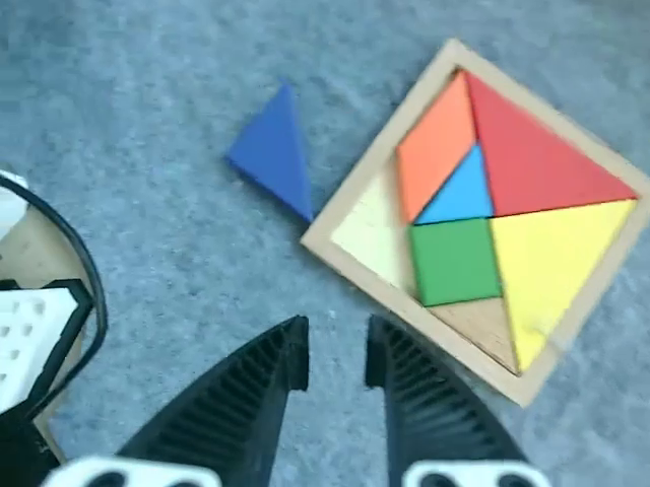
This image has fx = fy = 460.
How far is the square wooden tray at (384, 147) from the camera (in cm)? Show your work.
Real span ≈ 12.0 cm
Opposite edges: (376, 139), (596, 300)
Span in the image = √((596 − 376)² + (300 − 139)²) = 273 px
Distance from the camera = focal length × real span ÷ span in the image = 460 × 12.0 ÷ 273 = 20.2 cm
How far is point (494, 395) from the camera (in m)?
0.20
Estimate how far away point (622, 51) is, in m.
0.22
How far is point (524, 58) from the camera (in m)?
0.22
